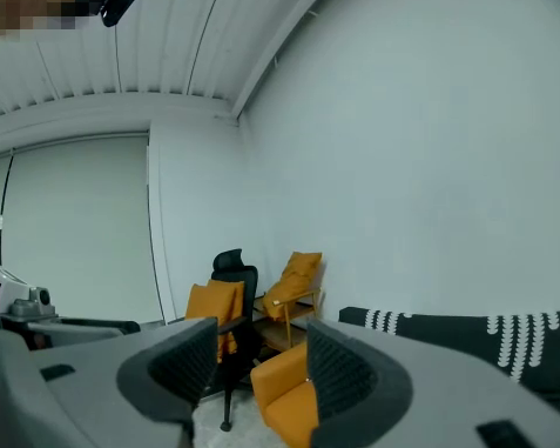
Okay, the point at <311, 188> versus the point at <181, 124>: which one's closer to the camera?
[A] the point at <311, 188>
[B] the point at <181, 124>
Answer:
A
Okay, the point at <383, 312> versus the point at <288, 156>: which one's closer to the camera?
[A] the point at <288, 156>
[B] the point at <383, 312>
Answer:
B
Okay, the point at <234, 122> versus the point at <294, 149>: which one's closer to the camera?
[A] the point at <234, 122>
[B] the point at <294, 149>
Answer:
B
